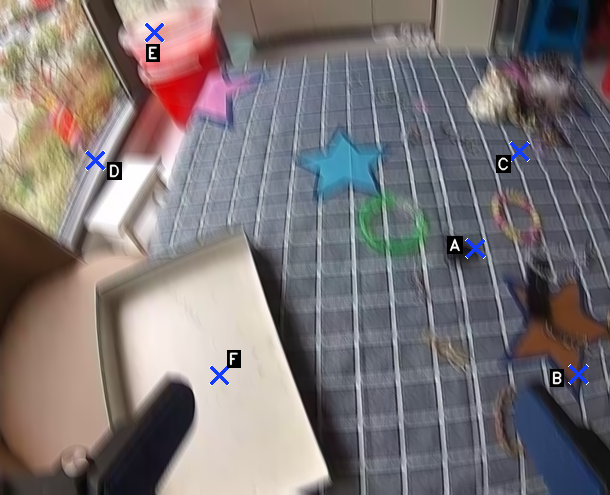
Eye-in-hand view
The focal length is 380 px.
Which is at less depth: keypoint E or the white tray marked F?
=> The white tray marked F
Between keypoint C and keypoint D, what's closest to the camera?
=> Keypoint C
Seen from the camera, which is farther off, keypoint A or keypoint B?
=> Keypoint A
